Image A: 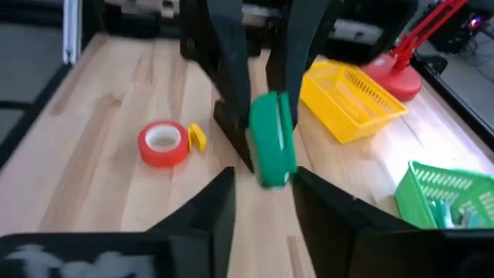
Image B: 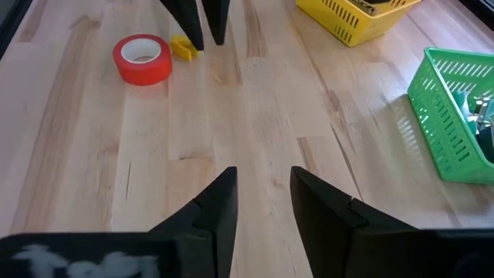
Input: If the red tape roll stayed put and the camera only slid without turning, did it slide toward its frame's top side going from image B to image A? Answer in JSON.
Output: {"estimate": "yes"}
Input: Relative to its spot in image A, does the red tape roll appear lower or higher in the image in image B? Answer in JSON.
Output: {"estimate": "higher"}
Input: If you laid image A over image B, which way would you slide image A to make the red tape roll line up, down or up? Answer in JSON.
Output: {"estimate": "up"}
